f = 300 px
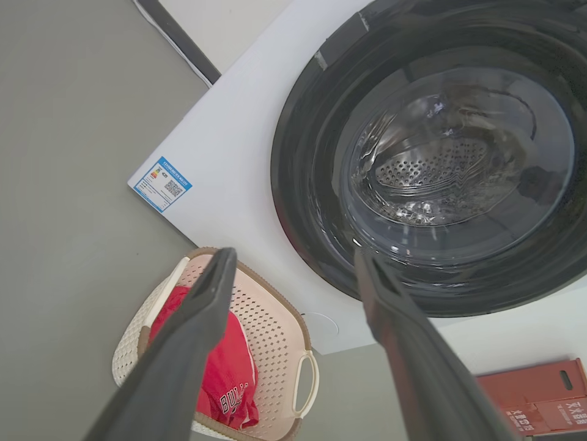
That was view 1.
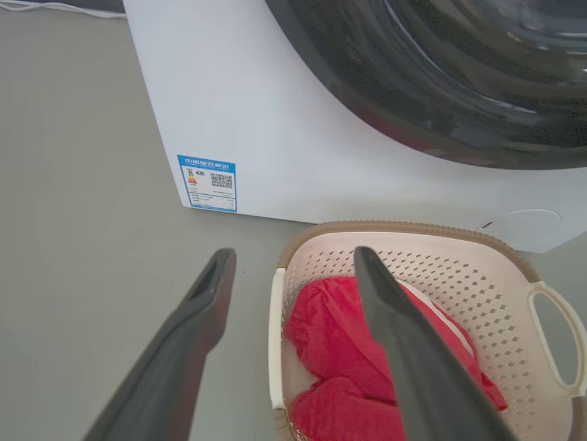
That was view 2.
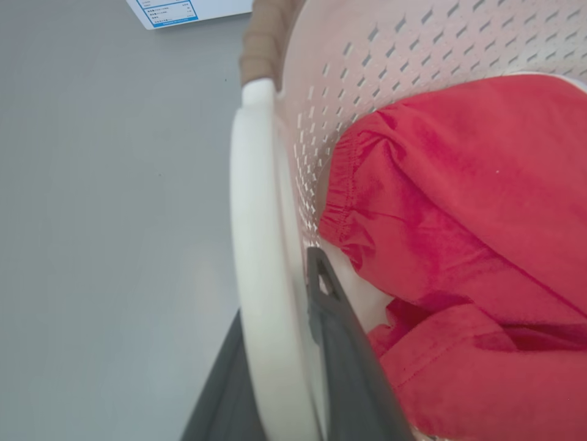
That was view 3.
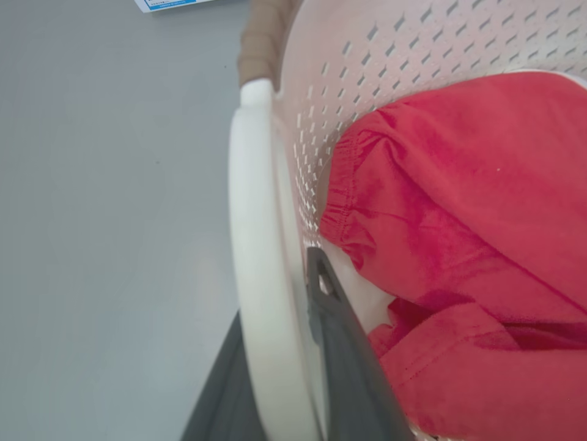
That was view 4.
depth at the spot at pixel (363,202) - 15.7 centimetres.
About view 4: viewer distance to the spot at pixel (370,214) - 15.6 centimetres.
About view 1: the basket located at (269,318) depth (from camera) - 59.0 centimetres.
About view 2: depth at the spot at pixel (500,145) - 26.4 centimetres.
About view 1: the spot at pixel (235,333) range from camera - 53.2 centimetres.
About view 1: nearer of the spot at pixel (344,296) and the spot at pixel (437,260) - The spot at pixel (437,260).
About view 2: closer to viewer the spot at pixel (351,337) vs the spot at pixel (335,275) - The spot at pixel (351,337).
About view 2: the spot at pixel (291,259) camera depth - 32.1 centimetres.
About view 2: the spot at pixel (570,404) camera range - 27.3 centimetres.
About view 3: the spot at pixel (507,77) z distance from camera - 15.4 centimetres.
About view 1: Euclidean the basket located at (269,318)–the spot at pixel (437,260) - 32.4 centimetres.
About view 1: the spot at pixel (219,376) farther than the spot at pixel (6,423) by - 13.1 centimetres.
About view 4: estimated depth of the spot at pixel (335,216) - 16.5 centimetres.
